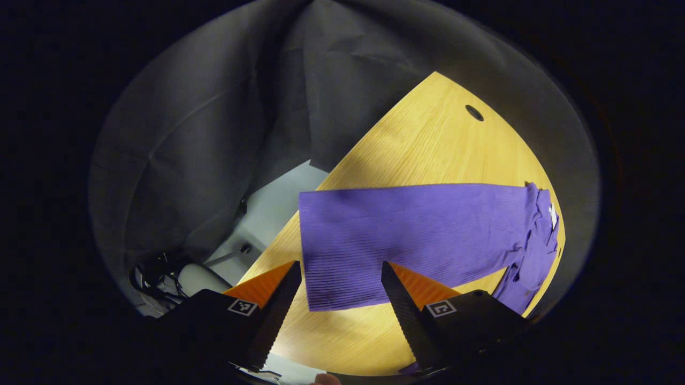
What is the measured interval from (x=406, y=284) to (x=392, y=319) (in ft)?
0.340

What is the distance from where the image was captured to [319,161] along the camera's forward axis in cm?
97.4

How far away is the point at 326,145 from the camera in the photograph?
2.709 feet

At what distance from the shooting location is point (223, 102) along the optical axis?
264 mm

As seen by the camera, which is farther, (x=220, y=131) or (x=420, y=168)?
(x=220, y=131)

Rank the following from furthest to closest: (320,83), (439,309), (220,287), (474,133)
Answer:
(320,83), (220,287), (474,133), (439,309)

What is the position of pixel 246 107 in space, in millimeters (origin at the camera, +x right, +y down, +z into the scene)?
(-253, -269, 340)

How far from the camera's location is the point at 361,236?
0.163 meters

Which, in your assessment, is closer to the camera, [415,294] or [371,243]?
[415,294]

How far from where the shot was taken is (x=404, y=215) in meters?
0.172

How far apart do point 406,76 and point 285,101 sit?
433 millimetres

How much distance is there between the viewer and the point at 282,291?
95 millimetres

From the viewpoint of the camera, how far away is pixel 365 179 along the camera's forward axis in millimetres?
184

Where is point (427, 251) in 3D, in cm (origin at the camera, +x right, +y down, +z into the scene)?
(9.2, 6.7, 16.1)

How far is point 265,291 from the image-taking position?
0.087m

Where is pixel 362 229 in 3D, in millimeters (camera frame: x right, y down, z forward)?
(19, 36, 165)

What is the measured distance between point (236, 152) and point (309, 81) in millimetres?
379

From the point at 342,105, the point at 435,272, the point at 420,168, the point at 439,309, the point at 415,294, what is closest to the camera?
the point at 439,309

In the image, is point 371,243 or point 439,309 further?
point 371,243

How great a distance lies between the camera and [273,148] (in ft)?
2.154

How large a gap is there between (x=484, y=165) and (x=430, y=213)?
0.180 meters

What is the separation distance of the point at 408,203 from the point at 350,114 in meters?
0.582

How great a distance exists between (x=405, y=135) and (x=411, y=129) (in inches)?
0.78
